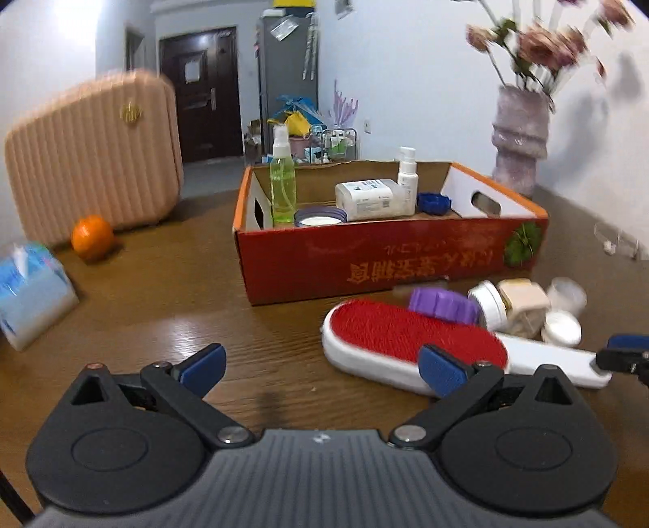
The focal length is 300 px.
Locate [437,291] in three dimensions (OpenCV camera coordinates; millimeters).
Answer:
(80, 15, 203)

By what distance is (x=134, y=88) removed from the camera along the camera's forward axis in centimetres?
29.5

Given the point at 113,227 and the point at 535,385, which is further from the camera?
the point at 113,227

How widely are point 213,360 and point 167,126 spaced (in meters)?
0.394

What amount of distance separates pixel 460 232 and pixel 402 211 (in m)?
0.160

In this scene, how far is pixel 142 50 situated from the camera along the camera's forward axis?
2577mm

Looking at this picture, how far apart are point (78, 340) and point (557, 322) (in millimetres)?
434

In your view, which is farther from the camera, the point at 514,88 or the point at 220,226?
the point at 514,88

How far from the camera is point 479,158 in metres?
0.935

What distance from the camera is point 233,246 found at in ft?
1.170

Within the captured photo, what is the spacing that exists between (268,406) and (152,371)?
0.110 metres

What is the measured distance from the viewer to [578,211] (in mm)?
517

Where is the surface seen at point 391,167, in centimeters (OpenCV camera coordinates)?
(10.4, -15.7, 43.8)

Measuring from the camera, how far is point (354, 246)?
0.790ft

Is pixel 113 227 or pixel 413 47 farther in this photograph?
pixel 413 47

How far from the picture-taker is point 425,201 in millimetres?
429

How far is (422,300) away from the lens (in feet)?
0.679

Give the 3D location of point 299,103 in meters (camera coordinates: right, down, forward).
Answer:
(-0.198, -1.404, 2.285)

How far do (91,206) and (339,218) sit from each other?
0.375 meters

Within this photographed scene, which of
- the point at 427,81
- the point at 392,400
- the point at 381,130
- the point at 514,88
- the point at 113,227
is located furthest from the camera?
the point at 381,130

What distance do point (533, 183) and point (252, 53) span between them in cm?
450.7

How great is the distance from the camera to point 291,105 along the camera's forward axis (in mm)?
2398

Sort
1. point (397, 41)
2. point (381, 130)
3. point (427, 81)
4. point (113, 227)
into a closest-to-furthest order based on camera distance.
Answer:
point (113, 227) < point (427, 81) < point (397, 41) < point (381, 130)
